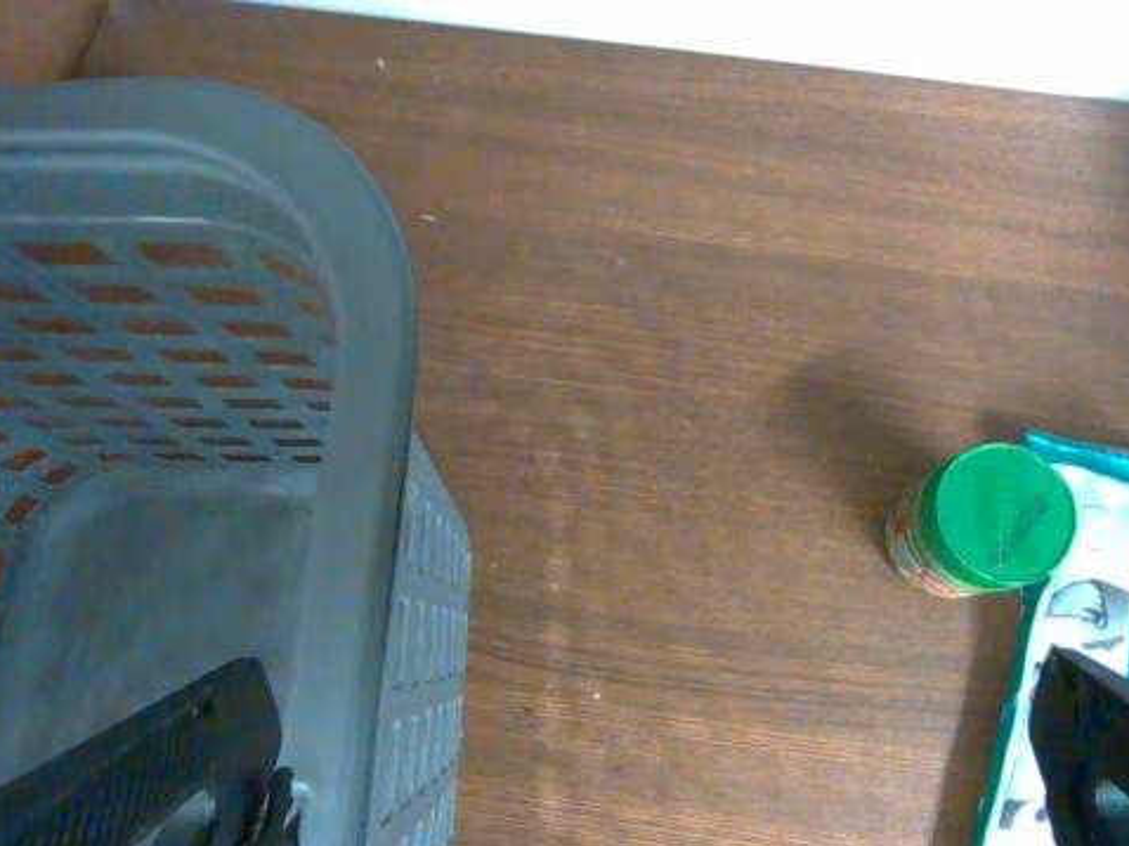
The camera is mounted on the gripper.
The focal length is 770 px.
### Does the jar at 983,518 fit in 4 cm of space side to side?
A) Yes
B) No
B

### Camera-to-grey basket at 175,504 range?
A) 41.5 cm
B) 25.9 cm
A

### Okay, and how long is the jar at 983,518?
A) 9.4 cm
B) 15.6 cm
A

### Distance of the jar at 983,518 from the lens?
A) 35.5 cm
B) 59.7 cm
A

